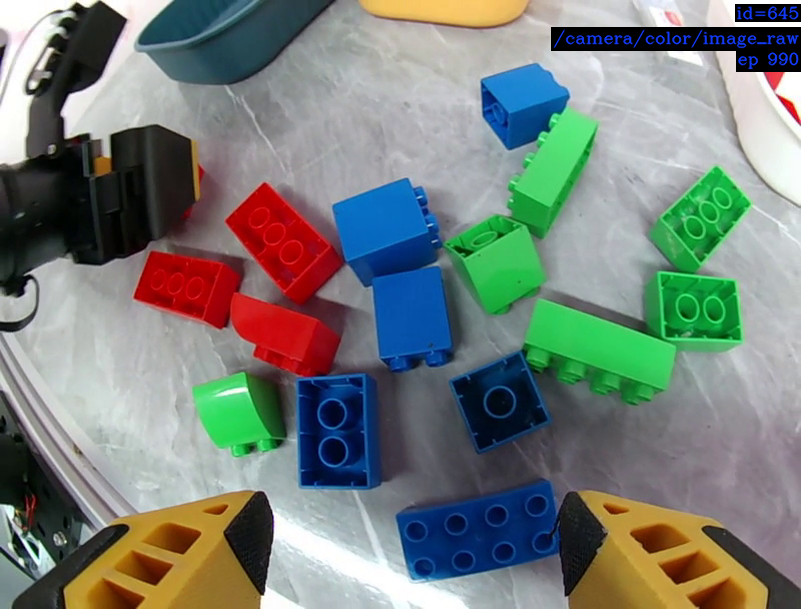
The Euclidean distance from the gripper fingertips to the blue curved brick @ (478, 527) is 72 millimetres.
